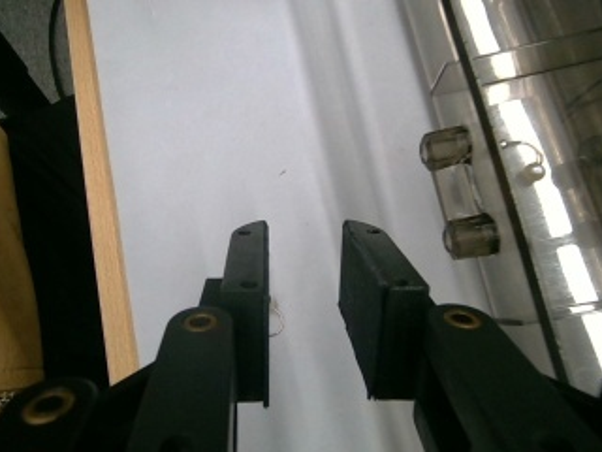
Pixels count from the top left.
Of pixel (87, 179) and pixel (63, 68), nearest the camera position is pixel (87, 179).
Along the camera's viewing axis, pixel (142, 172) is 6.4in out.
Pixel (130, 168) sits 6.4in from the camera.
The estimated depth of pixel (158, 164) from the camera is 6.4in.
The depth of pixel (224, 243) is 6.2in.
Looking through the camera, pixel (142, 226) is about 6.2in away.
